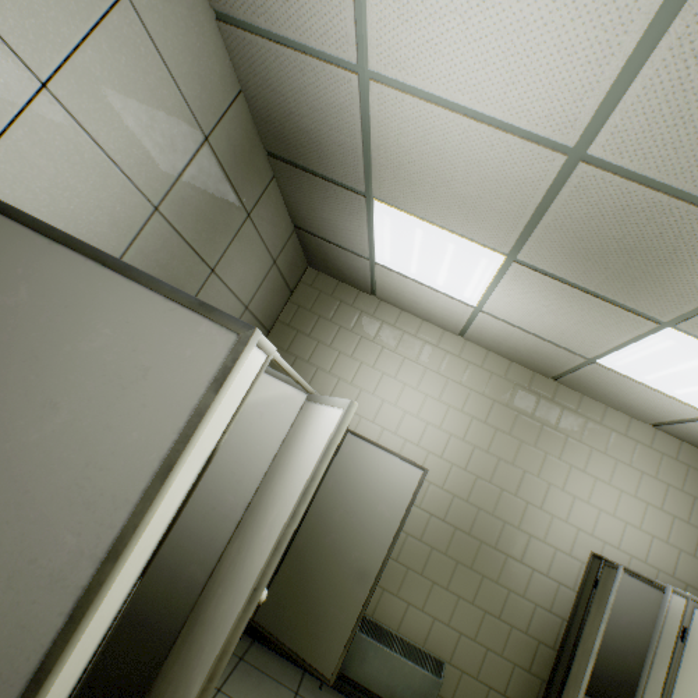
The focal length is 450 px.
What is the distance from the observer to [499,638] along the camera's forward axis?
155 inches

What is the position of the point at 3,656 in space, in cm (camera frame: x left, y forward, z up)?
(70, 99, -63)

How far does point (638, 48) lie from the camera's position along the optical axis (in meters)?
1.30

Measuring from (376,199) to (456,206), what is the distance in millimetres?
614

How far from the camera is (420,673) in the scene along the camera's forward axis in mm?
3729

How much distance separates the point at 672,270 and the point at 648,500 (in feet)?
9.58

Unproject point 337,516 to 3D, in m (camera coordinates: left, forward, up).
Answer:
(0.08, 3.99, -1.45)

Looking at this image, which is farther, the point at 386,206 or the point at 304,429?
the point at 386,206

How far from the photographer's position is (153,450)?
3.51ft

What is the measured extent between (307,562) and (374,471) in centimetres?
93

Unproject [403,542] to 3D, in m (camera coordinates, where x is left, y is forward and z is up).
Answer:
(-0.51, 4.17, -1.76)

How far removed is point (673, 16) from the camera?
1178mm

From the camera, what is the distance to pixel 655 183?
1717mm

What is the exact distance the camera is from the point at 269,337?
4727 mm

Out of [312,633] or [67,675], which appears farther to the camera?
[312,633]

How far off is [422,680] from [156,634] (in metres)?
2.67

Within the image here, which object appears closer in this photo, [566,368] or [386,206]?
[386,206]

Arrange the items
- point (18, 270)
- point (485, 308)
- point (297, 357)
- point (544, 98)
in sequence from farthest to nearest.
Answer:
1. point (297, 357)
2. point (485, 308)
3. point (544, 98)
4. point (18, 270)

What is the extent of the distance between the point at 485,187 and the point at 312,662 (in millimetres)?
3725

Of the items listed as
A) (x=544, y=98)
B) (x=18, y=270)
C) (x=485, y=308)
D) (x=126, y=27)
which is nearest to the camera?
(x=18, y=270)

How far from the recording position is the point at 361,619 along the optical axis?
3.67 meters

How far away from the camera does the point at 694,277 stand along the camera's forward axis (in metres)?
2.08

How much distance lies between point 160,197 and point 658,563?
4914mm
